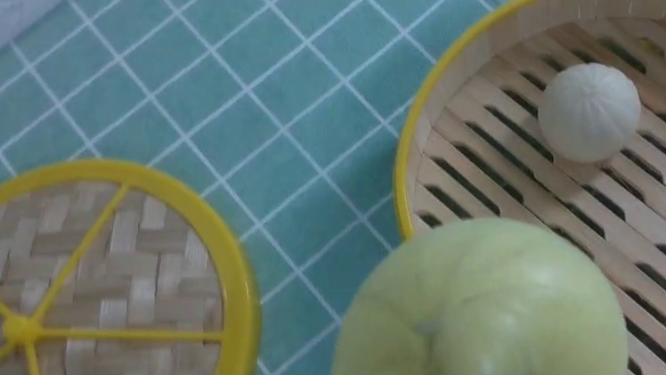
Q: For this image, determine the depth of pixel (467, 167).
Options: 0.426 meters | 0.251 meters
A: 0.426 meters
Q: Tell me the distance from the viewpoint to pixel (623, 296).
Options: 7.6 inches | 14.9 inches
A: 14.9 inches
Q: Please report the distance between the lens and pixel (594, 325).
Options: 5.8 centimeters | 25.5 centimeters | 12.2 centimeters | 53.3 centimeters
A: 12.2 centimeters
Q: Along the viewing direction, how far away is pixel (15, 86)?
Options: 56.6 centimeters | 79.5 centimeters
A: 56.6 centimeters
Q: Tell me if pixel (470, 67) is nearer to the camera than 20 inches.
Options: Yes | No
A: Yes
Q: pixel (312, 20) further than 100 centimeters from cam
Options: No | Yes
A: No
